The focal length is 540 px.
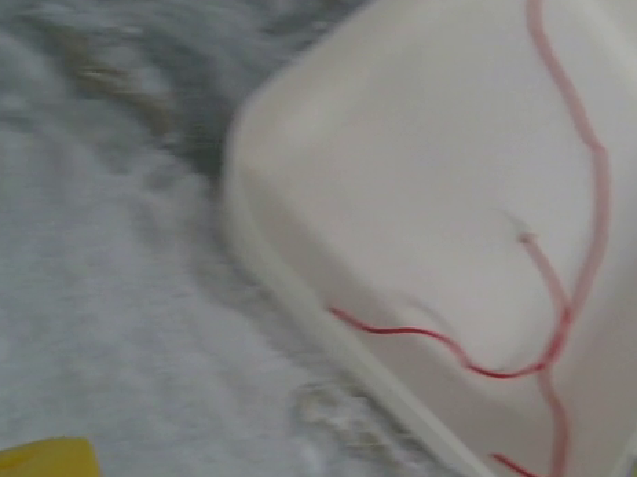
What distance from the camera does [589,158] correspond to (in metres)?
0.388

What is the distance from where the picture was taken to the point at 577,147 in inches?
15.18

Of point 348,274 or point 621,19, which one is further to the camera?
point 621,19

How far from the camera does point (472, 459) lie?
0.229 m

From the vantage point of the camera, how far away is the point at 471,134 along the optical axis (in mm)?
357

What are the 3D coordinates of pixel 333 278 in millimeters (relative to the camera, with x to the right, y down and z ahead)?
(9, 23, 306)

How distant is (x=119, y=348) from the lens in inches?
10.44

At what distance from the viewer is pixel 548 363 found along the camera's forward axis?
0.339m

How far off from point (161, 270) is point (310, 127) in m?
0.115

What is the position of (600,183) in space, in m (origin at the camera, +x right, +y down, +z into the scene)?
(0.209, -0.041, 0.387)

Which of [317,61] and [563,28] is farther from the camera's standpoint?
[563,28]

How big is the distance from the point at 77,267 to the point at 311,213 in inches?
4.83

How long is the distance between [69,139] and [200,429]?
15.8 cm

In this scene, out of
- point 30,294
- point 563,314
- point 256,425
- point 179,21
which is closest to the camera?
point 30,294

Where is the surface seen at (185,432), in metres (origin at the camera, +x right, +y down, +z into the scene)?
(-0.066, 0.096, 0.267)

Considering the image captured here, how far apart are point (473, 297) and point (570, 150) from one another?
142 millimetres

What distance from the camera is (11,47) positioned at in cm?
27.7

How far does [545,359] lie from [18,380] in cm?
29.8

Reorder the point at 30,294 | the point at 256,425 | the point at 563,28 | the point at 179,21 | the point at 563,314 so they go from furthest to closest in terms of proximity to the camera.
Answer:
the point at 563,28
the point at 563,314
the point at 179,21
the point at 256,425
the point at 30,294

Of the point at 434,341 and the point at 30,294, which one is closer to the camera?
the point at 30,294

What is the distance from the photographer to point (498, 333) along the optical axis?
0.333 metres

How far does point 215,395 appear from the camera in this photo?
27.5 cm

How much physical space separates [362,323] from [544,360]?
13.0cm
